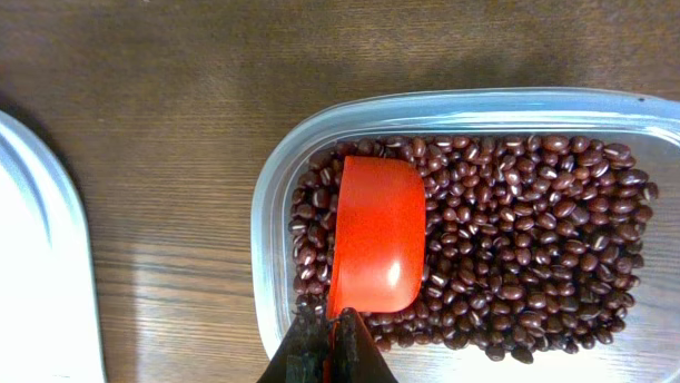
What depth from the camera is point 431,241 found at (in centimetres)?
15.2

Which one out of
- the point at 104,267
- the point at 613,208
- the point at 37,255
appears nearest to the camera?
the point at 613,208

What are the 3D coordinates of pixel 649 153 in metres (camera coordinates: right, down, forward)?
(0.147, -0.018, 0.173)

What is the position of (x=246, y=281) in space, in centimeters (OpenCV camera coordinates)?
(-5.5, 5.3, 21.1)

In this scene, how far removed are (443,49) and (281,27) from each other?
8.2cm

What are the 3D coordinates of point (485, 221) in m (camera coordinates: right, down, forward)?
(0.060, 0.012, 0.149)

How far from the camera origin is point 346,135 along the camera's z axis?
127 mm

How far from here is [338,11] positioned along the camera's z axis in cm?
18.0

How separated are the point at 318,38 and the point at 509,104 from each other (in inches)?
4.23

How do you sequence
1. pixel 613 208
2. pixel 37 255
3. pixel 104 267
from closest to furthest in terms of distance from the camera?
pixel 613 208 → pixel 37 255 → pixel 104 267

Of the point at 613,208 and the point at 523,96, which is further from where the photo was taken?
the point at 613,208

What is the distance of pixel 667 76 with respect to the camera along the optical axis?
16.7 cm

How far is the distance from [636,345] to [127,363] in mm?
299

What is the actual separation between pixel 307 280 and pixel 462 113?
86mm

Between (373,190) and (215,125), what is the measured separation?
0.12 metres

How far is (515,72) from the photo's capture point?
0.573ft

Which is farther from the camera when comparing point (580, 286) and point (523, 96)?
point (580, 286)

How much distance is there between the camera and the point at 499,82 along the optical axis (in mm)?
176

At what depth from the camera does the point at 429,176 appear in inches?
5.68

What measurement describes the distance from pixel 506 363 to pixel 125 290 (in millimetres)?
231

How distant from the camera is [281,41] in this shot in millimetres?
186

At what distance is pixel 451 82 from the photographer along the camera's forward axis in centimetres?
17.9
